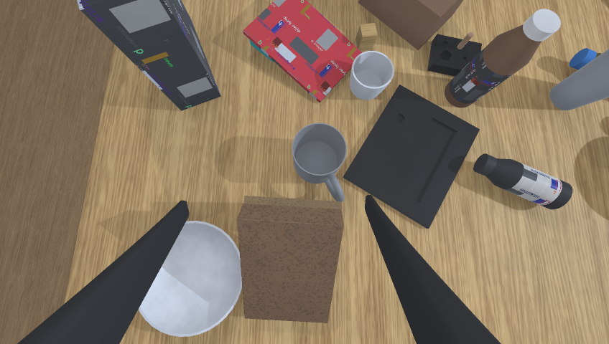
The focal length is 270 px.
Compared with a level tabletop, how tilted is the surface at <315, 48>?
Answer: approx. 10°
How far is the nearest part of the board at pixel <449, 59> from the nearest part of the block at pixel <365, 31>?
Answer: approx. 3.8 in
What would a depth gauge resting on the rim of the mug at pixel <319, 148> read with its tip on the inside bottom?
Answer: approx. 2.6 in
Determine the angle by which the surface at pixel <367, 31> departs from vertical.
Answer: approx. 90°
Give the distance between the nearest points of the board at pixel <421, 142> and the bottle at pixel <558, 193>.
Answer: approx. 0.6 in
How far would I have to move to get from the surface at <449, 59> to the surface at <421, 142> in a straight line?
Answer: approx. 5.9 in
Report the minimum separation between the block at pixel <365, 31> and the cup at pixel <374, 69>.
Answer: approx. 1.4 in
